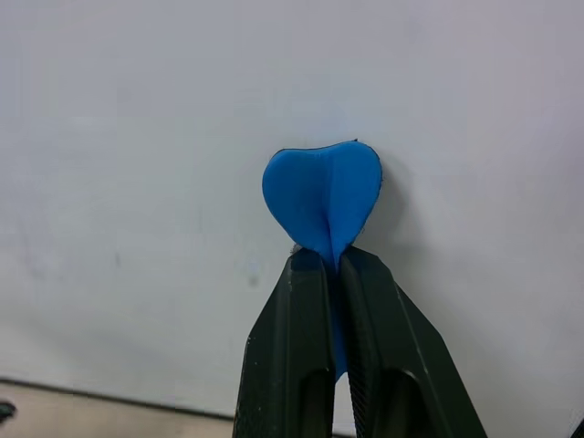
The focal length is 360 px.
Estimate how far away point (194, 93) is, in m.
0.101
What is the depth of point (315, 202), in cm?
9.2
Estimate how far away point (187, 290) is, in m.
0.136
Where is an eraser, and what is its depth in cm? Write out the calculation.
Position in the image: (321, 195)
Opposite edges: (271, 160), (366, 218)
Span in the image = √((366 - 271)² + (218 - 160)²) = 111 px
Real span ≈ 2.8 cm
Distance = focal length · real span / span in the image = 360 · 2.8 / 111 = 9.1 cm
